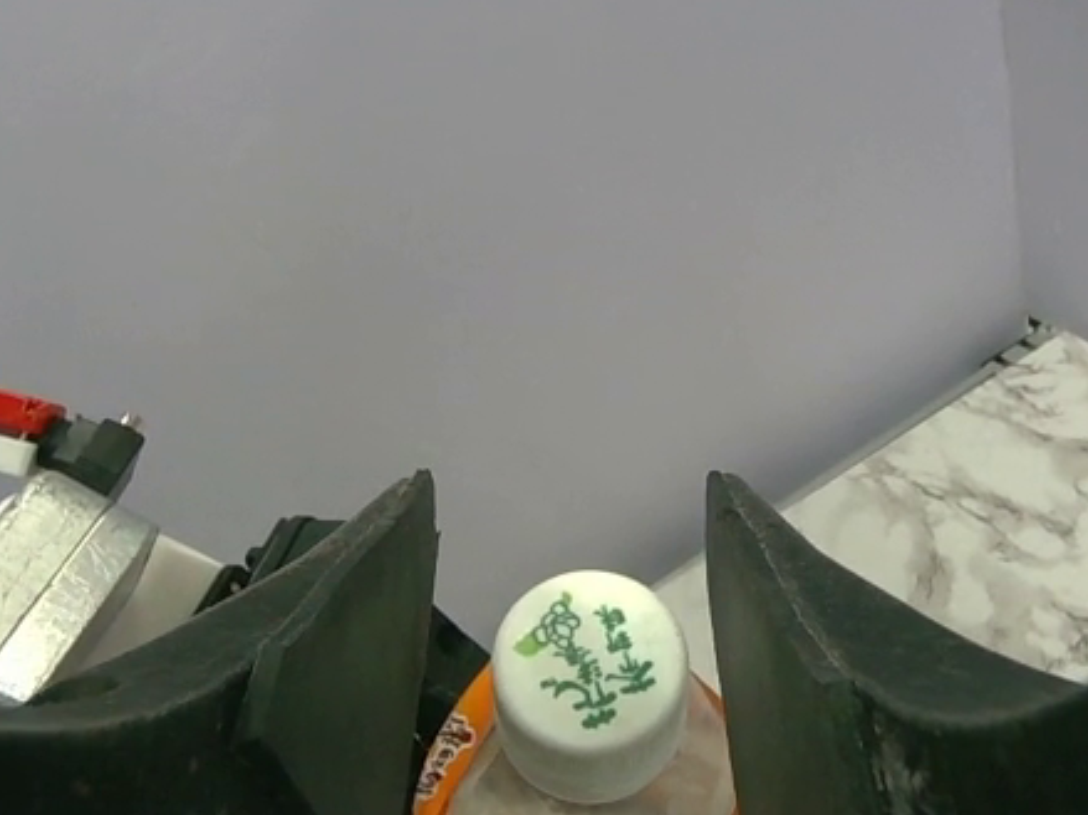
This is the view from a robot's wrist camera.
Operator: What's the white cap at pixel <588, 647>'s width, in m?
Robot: The white cap at pixel <588, 647>: about 0.028 m.
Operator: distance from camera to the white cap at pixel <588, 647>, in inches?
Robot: Approximately 5.5 in.
